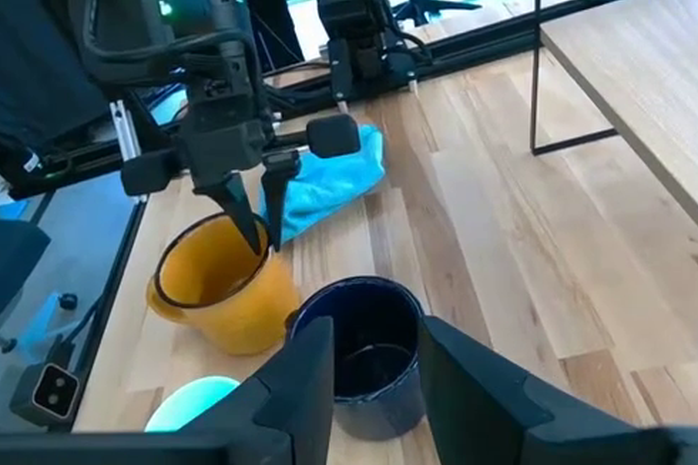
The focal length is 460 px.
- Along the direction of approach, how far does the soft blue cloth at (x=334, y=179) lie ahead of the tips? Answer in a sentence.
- Depth-wise, along the approach, the soft blue cloth at (x=334, y=179) lies in front of the fingers by 442 millimetres.
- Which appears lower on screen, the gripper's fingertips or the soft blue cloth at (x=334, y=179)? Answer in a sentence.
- In the image, the gripper's fingertips appear lower than the soft blue cloth at (x=334, y=179).
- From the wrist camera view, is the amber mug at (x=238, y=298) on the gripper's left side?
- Yes.
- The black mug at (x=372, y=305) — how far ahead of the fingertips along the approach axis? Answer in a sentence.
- Ignoring sideways offset, the black mug at (x=372, y=305) is ahead of the fingertips along the gripper's axis by 230 millimetres.
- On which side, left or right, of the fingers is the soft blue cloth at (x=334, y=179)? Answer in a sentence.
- Aligning the TCP with the soft blue cloth at (x=334, y=179) requires a shift to the left.
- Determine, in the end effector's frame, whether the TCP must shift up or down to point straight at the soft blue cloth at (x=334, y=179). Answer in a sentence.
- For pointing at the soft blue cloth at (x=334, y=179), the required vertical shift in the gripper's frame is down.
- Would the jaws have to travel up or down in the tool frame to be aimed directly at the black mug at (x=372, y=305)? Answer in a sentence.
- To aim directly at the black mug at (x=372, y=305), the end effector must shift, in its own frame, down.
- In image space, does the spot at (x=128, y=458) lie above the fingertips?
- No.
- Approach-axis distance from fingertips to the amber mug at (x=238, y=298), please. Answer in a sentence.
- The amber mug at (x=238, y=298) lies ahead of the gripper tips, along the gripper axis, by 250 millimetres.
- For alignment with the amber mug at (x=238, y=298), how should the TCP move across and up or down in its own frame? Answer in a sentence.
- Aligning the claw with the amber mug at (x=238, y=298) in the gripper's own frame takes 92 millimetres left and 112 millimetres down.
